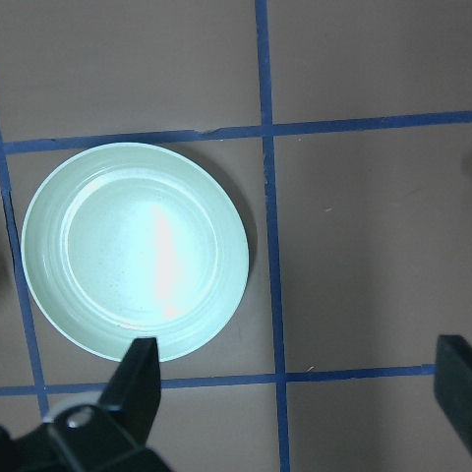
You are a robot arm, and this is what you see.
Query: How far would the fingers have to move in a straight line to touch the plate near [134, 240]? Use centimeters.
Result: Approximately 29.1 cm.
